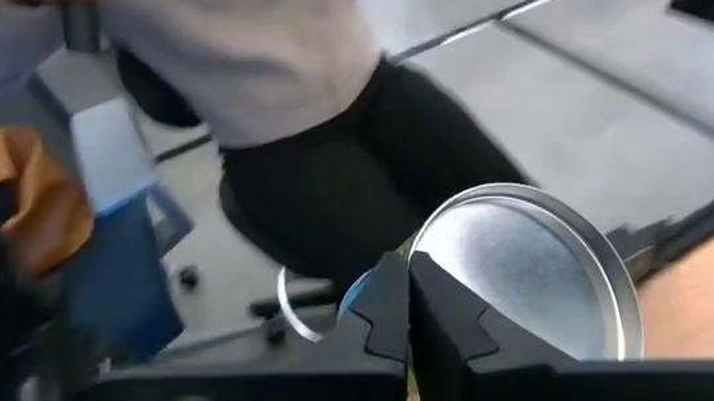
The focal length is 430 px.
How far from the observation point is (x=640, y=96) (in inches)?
64.40

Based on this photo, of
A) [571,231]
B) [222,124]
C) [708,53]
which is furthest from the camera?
[708,53]

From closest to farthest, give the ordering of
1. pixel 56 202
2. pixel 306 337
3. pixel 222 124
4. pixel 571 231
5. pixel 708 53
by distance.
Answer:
pixel 571 231 < pixel 222 124 < pixel 56 202 < pixel 306 337 < pixel 708 53

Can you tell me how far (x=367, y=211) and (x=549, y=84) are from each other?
1507 mm

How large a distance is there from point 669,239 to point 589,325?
315 mm

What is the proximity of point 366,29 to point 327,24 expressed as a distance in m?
0.094

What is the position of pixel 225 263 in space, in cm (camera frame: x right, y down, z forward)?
(-43.5, 20.9, 143.4)

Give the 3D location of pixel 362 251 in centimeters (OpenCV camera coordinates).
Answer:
(0.8, 7.1, 59.3)

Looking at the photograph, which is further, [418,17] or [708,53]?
[418,17]

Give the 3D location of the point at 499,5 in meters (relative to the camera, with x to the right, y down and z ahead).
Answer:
(0.778, -1.064, 2.305)

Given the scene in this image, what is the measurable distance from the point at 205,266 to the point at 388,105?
3.276 ft

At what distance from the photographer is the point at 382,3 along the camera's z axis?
8.393ft

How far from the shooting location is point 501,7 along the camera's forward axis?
228.9cm

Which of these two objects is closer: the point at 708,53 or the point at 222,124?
the point at 222,124

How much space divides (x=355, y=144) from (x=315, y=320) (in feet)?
2.309

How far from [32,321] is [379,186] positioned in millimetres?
438

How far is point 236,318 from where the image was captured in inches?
50.63

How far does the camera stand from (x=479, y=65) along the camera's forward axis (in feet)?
6.455

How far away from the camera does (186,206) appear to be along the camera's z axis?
166.1 cm

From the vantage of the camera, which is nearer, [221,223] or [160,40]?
[160,40]

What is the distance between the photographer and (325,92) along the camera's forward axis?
0.670 m

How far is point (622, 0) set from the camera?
2134mm

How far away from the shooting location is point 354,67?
0.691 meters
